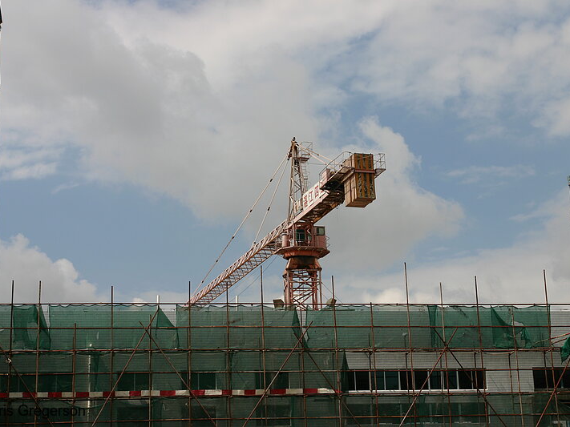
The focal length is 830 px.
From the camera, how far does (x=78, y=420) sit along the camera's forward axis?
95.9ft

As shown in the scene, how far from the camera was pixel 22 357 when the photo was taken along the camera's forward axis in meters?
29.7

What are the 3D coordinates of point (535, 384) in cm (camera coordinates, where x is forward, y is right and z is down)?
(3286, 985, 676)

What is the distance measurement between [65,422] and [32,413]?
46.8 inches

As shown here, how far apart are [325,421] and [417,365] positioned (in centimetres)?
430

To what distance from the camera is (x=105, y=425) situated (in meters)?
29.4

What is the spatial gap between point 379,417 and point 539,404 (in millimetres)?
6341

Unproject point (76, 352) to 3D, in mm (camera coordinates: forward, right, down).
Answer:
(29799, -7480, 4977)

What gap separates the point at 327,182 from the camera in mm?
52211

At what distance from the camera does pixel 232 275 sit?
7390 cm

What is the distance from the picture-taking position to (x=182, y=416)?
98.0ft

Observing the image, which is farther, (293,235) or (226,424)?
(293,235)

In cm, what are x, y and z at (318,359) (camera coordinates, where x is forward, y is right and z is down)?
(3118, 126, 547)

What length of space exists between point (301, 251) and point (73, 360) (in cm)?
3353

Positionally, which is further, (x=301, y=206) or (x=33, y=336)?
(x=301, y=206)

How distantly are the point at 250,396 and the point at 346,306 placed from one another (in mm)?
5042

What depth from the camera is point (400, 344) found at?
31975 millimetres

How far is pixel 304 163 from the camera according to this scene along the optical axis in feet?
228

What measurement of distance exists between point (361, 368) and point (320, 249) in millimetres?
30523

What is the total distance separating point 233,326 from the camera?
102 ft

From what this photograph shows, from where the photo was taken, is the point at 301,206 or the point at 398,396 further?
the point at 301,206
